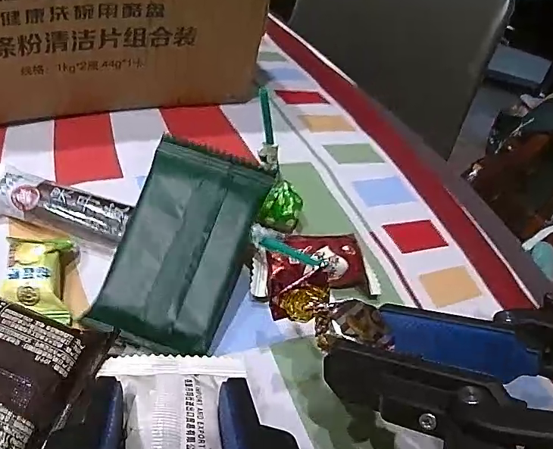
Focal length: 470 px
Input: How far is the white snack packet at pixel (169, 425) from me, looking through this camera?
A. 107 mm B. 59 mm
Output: A
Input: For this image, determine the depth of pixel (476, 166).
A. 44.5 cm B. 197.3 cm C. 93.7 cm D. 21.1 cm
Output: A
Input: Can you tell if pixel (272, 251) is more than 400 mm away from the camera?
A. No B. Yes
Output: A
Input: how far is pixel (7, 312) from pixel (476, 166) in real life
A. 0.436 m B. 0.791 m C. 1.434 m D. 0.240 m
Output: A
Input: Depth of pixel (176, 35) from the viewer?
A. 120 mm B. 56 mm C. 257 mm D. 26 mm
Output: C
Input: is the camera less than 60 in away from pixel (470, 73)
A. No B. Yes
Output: B
